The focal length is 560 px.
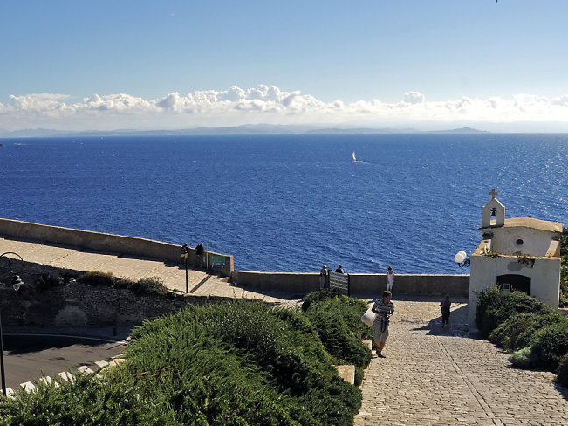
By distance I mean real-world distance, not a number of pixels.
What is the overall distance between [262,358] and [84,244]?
21753 mm

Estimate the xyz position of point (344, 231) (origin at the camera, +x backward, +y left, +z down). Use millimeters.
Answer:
(-62587, -6481, 2031)

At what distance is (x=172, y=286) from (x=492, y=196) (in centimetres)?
1541

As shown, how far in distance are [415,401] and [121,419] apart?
6874 millimetres

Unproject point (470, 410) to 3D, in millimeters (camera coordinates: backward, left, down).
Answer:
(-11502, -3580, 3823)

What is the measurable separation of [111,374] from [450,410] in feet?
22.0

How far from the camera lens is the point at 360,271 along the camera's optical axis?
45.6 m

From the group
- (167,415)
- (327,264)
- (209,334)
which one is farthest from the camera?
(327,264)

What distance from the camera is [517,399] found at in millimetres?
12458

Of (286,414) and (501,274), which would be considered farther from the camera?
(501,274)

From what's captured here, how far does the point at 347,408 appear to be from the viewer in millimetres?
10529

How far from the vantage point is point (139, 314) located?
82.2ft

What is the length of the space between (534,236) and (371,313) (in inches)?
524

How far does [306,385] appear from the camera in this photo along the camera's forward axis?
34.8ft

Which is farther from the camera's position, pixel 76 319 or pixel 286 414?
pixel 76 319

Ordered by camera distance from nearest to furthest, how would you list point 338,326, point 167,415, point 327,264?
point 167,415
point 338,326
point 327,264

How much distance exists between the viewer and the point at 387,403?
12.1m

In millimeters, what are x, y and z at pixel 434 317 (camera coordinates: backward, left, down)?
(-23682, -6011, 4207)

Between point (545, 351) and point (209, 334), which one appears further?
point (545, 351)

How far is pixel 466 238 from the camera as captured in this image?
60.9 m

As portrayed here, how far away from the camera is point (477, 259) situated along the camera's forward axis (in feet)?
77.0

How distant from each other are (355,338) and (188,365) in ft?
22.6

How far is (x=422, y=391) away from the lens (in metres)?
13.0
